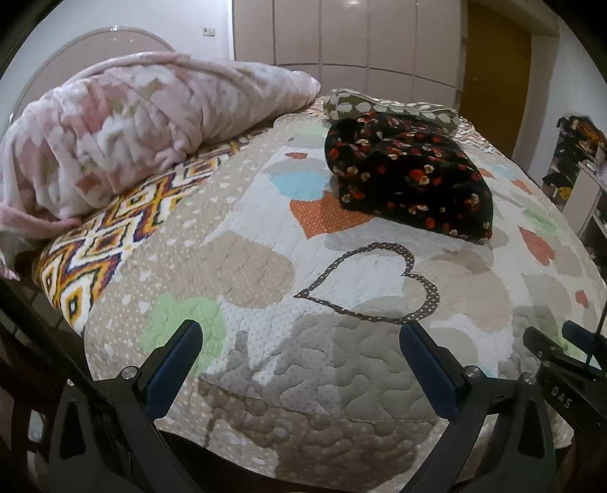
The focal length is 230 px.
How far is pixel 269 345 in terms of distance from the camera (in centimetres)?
16.2

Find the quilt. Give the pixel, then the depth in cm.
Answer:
[266, 266], 22.4 cm

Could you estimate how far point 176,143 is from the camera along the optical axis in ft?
1.386

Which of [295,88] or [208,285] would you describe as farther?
[295,88]

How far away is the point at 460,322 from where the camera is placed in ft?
0.549

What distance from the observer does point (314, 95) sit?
0.952 metres

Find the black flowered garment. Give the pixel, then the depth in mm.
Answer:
(410, 178), 235 mm

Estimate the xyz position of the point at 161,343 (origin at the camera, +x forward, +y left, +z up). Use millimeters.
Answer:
(158, 116, -75)

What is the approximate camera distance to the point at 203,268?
0.718ft

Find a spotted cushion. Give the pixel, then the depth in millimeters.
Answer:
(353, 104), 532 millimeters

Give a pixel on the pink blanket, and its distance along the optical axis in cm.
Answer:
(133, 133), 32.5 cm

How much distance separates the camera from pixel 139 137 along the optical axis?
340 millimetres

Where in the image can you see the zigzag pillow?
[114, 243]

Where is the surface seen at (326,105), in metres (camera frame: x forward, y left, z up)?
(0.590, -0.075, 0.436)

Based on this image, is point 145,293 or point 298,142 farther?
point 298,142

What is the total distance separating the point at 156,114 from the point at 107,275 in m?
0.340

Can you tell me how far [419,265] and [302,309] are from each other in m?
0.132

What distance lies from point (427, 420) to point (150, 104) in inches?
24.12

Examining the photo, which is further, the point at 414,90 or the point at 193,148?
the point at 414,90

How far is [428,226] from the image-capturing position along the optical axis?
259 millimetres

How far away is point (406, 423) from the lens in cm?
11.8

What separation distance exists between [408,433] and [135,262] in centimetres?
31.5
